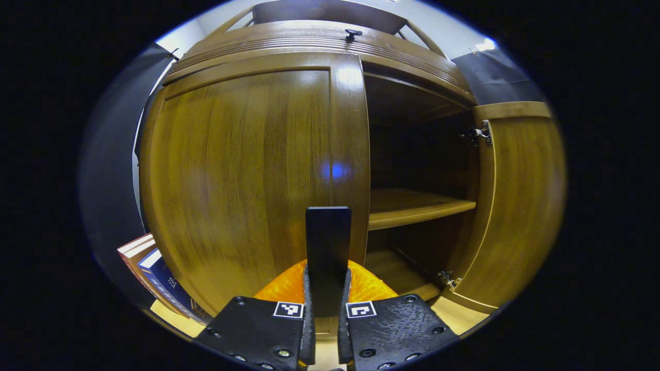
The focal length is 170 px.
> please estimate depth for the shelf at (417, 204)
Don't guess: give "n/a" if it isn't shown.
0.250 m or so.
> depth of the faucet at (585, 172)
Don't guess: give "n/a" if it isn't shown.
n/a
